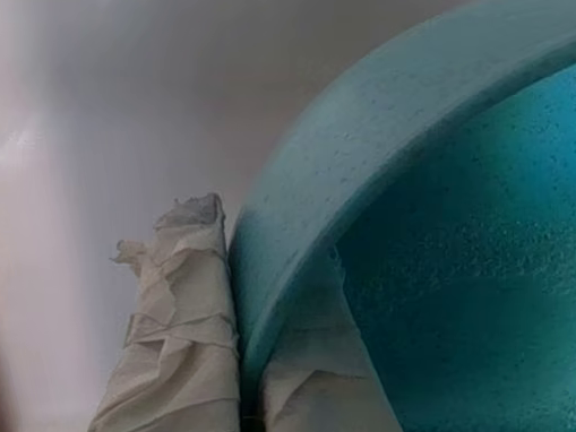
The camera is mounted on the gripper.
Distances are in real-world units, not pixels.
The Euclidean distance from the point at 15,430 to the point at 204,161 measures 24 centimetres.
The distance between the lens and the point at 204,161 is 46 centimetres.
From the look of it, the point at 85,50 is 41 centimetres from the camera.
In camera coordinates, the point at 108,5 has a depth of 41 centimetres.
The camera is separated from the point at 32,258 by 46 centimetres.
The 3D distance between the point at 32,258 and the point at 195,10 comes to 19 centimetres.
